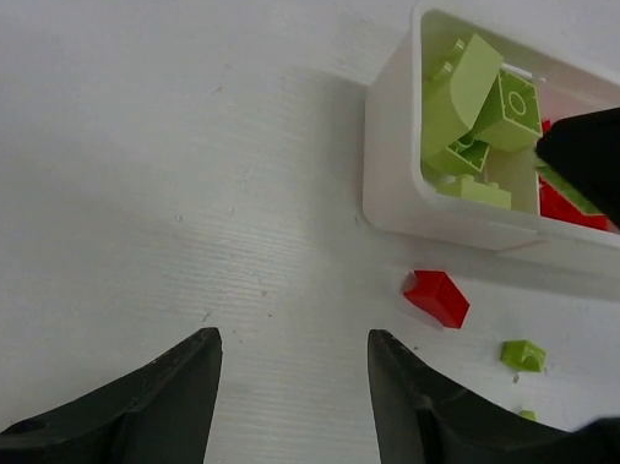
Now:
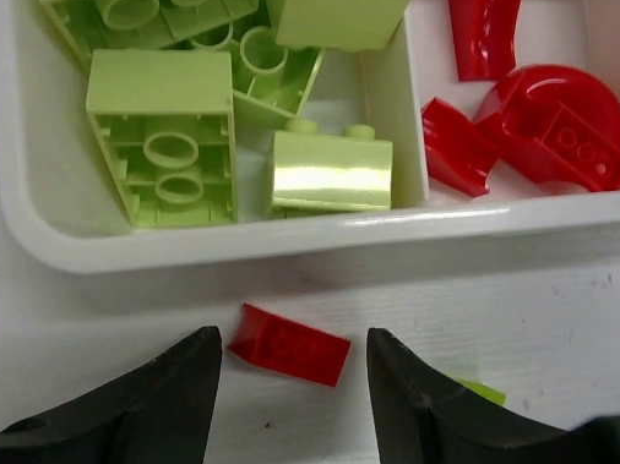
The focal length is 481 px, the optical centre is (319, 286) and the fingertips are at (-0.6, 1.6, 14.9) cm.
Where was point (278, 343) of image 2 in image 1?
[444, 293]
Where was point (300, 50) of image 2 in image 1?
[478, 141]
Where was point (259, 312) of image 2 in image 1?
[435, 273]
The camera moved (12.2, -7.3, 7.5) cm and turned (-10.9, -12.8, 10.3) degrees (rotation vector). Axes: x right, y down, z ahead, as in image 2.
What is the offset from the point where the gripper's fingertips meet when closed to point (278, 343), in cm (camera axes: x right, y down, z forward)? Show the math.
Same point in image 1: (444, 293)
Lens distortion: small
Corrected for the turn = (444, 293) rotated by (10.9, 12.8, -10.3) degrees = (562, 161)
Parallax in x = 562 - 278 = 284 px
Pixels from centre = 562 - 319 = 243 px
Depth = (focal length * move right - pixels from centre * move ahead) / parallax = (481 * 12.2 - 243 * 7.5) / 284 = (5868.2 - 1822.5) / 284 = 4045.7 / 284 = 14.2 cm
Right of the camera = (x - centre x) * depth / focal length = (278 - 319) * 14.2 / 481 = -1.2 cm
Down from the camera = (y - centre y) * depth / focal length = (343 - 286) * 14.2 / 481 = 1.7 cm
Offset = (right, down, depth) - fingertips = (-1.2, 1.7, 14.2) - (-0.6, 1.6, 14.9) = (-0.6, 0.1, -0.7) cm
Would the fingertips close on that exact spot? yes
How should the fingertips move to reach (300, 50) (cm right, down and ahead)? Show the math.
Same point in image 1: (478, 141)
Lens distortion: small
Corrected for the turn = (478, 141) rotated by (10.9, 12.8, -10.3) degrees = (586, -32)
Parallax in x = 586 - 300 = 286 px
Pixels from centre = 586 - 319 = 267 px
Depth = (focal length * move right - pixels from centre * move ahead) / parallax = (481 * 12.2 - 267 * 7.5) / 286 = (5868.2 - 2002.5) / 286 = 3865.7 / 286 = 13.5 cm
Right of the camera = (x - centre x) * depth / focal length = (300 - 319) * 13.5 / 481 = -0.5 cm
Down from the camera = (y - centre y) * depth / focal length = (50 - 286) * 13.5 / 481 = -6.6 cm
Offset = (right, down, depth) - fingertips = (-0.5, -6.6, 13.5) - (-0.6, 1.6, 14.9) = (0.1, -8.2, -1.4) cm
Would the fingertips close on that exact spot? no
